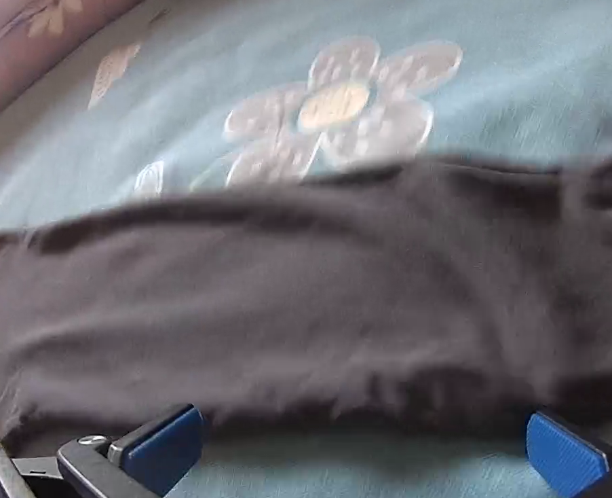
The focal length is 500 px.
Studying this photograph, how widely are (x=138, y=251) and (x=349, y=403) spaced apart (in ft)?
0.602

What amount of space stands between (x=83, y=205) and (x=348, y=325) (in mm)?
275

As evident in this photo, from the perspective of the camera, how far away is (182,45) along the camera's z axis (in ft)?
1.588

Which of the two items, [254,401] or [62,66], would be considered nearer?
[254,401]

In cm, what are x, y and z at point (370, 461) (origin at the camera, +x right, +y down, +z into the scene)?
(2.1, 7.3, 16.1)

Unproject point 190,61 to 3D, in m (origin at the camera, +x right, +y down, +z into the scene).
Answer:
(-0.111, -0.176, 0.446)

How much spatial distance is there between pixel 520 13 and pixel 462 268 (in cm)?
20.5

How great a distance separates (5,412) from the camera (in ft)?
0.872

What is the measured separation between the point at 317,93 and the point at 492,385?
9.15 inches

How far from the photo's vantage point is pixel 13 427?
0.823 feet

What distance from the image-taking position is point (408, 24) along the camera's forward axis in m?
0.324

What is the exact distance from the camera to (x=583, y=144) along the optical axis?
7.90 inches

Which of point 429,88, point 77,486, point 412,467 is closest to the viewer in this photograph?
point 77,486

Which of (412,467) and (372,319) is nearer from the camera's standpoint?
(412,467)

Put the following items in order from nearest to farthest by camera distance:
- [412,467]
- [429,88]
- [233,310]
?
[412,467] < [233,310] < [429,88]

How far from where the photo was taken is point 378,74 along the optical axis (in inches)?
11.90

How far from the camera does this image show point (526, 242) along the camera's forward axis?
0.172 meters

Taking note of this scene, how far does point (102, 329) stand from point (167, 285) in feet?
0.157

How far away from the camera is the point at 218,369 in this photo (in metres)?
0.212

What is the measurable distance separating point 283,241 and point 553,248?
0.125 meters

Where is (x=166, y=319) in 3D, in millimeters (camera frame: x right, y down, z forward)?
(-72, 35, 250)

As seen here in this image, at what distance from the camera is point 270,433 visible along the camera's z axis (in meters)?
0.182
